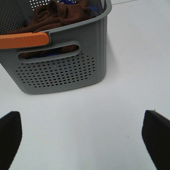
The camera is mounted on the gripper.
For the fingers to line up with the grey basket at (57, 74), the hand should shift 4.9 cm to the left.
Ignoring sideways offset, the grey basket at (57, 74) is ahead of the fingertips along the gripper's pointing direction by 26.3 cm.
